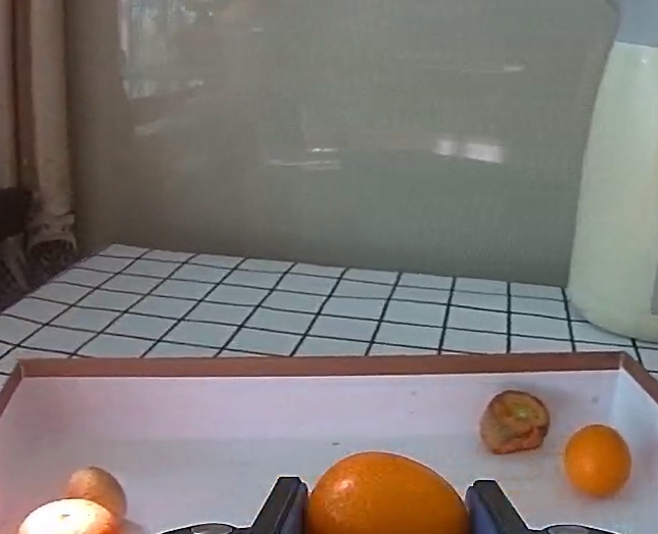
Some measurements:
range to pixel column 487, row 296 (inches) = 24.2
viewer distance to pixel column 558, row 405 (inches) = 15.7
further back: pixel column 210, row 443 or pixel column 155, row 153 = pixel column 155, row 153
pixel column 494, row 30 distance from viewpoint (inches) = 24.6
